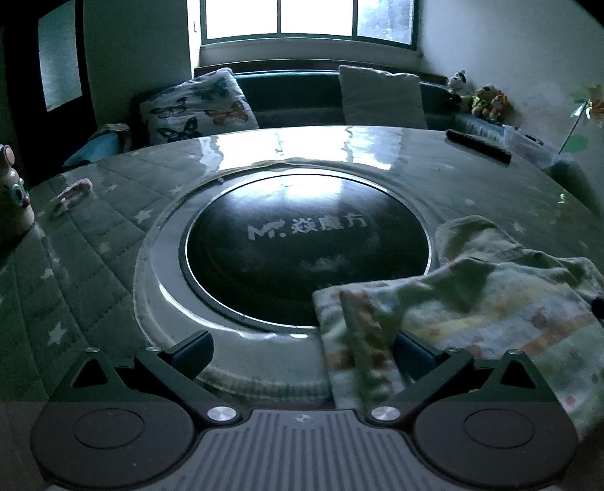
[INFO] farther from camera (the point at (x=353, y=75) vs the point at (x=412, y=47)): The point at (x=412, y=47)
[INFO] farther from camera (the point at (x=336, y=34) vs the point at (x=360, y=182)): The point at (x=336, y=34)
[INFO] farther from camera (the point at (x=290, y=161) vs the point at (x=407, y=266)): The point at (x=290, y=161)
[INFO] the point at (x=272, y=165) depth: 14.5 inches
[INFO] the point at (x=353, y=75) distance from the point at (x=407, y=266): 68.7 inches
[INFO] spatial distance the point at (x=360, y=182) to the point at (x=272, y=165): 4.8 inches
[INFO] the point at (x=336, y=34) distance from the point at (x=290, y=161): 99.9 inches
